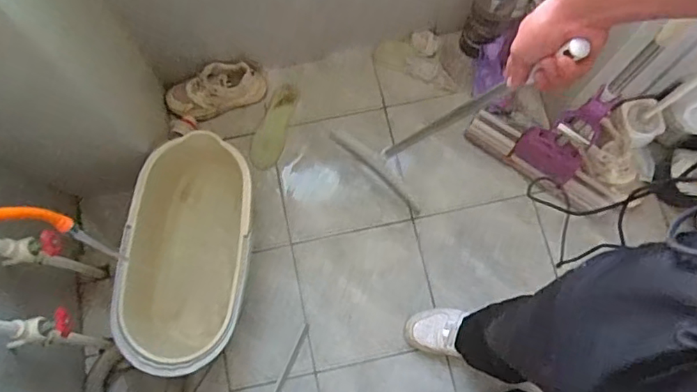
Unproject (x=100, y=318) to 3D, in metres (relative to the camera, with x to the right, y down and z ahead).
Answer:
(-0.557, 0.274, 1.208)

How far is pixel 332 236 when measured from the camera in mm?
1274

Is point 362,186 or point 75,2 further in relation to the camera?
point 362,186

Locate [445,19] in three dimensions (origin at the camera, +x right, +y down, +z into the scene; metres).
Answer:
(0.246, -0.445, 1.362)

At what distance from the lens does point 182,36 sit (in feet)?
3.88

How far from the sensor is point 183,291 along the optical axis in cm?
122.1

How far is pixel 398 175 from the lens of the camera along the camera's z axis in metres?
1.29

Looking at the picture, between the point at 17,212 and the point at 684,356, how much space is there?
0.72 metres

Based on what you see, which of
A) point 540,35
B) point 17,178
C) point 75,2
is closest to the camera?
point 540,35

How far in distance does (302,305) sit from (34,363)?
0.54m

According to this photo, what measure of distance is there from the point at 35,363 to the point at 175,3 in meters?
0.75

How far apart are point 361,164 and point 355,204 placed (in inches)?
3.74

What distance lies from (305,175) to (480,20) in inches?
21.58

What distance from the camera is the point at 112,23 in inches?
42.36

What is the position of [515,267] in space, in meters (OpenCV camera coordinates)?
(0.387, 0.166, 1.249)

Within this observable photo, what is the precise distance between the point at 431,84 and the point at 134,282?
2.759 feet

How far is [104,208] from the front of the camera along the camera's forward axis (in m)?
1.26

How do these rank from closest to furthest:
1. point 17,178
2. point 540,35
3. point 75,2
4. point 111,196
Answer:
point 540,35 → point 75,2 → point 17,178 → point 111,196

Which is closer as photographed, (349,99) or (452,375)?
(452,375)

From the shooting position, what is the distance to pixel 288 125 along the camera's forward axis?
4.366 feet

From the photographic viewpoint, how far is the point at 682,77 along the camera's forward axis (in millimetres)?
1200

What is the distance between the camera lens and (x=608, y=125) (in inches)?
49.85
